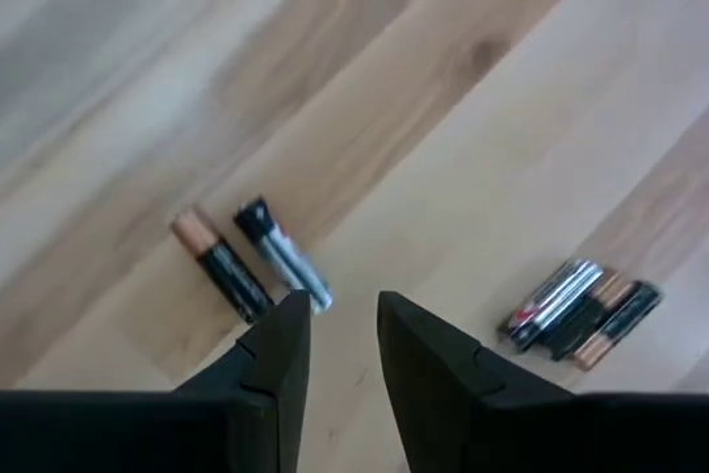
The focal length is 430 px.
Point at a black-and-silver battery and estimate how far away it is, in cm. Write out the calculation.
Pixel: (276, 247)
Endpoints: (245, 205), (324, 310)
Apparent span = sqrt((324 - 245)^2 + (310 - 205)^2) = 131 px
Actual span: about 5.2 cm
Depth = focal length * actual span / apparent span = 430 * 5.2 / 131 = 17.1 cm
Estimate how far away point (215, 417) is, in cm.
3.7
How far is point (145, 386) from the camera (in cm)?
16.6
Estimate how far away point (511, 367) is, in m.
0.067
